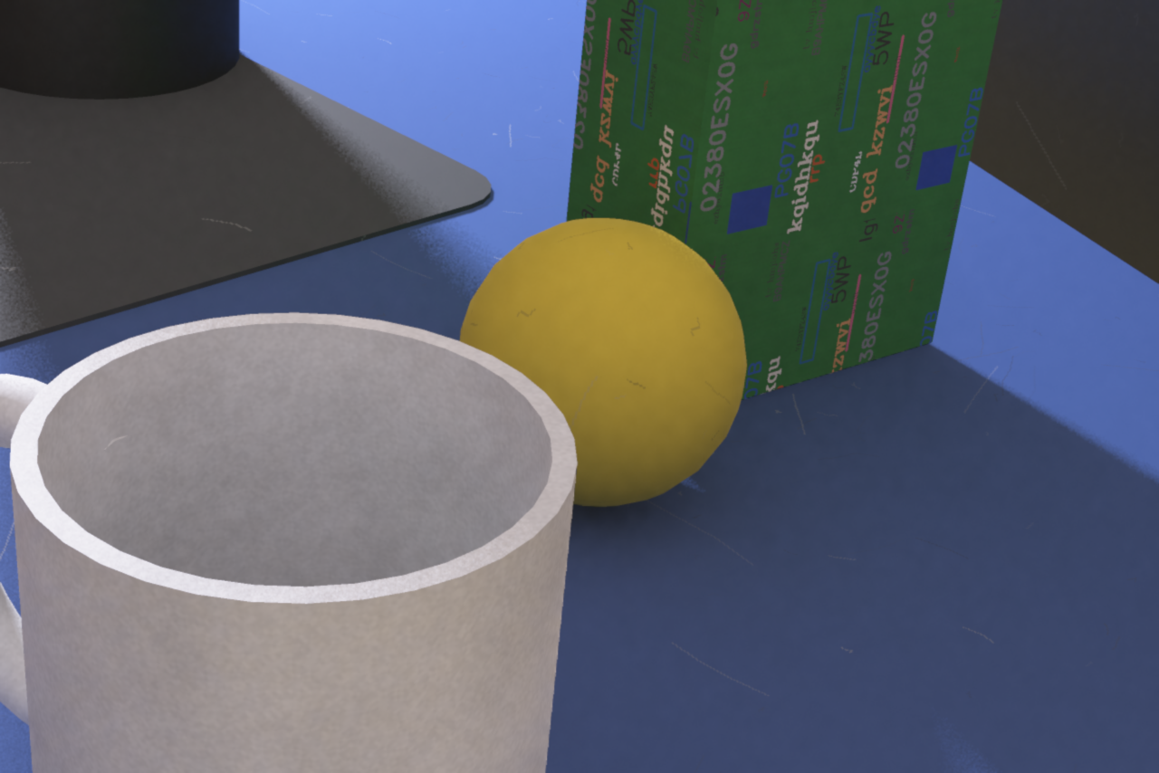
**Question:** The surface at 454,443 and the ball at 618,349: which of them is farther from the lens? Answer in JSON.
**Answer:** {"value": "ball at 618,349"}

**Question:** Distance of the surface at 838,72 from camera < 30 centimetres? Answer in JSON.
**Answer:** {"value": false}

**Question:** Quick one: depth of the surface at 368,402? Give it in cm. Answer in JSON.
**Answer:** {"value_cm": 25.1}

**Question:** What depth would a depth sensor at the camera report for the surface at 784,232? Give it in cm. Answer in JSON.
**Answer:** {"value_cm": 39.1}

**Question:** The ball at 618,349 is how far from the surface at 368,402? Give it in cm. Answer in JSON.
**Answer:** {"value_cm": 8.7}

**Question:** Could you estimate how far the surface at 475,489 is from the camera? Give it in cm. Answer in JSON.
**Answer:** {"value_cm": 24.8}

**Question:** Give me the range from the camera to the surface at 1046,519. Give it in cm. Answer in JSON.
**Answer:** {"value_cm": 37.6}

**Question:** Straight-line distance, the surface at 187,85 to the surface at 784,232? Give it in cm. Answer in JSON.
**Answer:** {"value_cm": 23.0}

